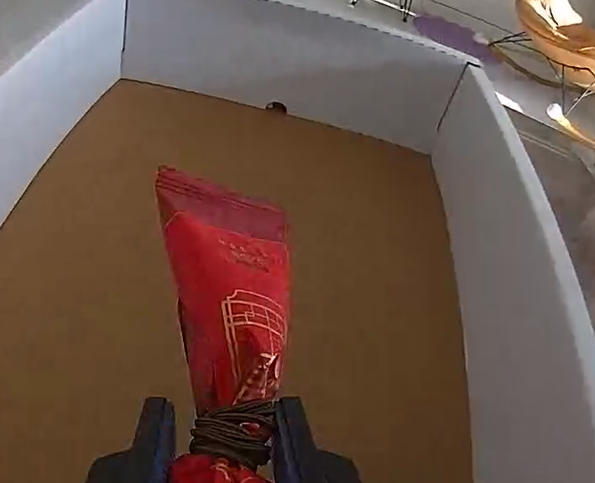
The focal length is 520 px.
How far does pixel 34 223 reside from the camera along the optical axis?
10.47 inches

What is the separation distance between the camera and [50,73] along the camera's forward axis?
26.5 cm

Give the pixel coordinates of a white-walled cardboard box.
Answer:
(295, 33)

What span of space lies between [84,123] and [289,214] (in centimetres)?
16.1

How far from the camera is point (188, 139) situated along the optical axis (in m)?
0.355

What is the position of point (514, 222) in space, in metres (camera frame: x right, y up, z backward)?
(0.123, 0.012, -0.274)

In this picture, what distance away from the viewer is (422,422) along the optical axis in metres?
0.243

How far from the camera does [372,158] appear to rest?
40.0cm

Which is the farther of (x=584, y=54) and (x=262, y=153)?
(x=584, y=54)

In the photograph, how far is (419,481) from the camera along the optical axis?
0.218 m

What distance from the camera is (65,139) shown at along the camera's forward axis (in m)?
0.323

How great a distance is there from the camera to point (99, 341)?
0.227 metres

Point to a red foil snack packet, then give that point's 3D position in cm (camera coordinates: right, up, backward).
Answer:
(225, 305), at (-1.5, -1.3, -10.7)

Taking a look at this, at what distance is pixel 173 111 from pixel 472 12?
2718mm

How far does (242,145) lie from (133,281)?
147 millimetres

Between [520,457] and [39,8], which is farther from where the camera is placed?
[39,8]

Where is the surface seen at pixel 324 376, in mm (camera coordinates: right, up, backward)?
(14, -66, -248)

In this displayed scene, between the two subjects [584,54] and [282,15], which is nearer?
[282,15]

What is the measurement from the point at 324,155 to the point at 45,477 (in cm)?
29.0
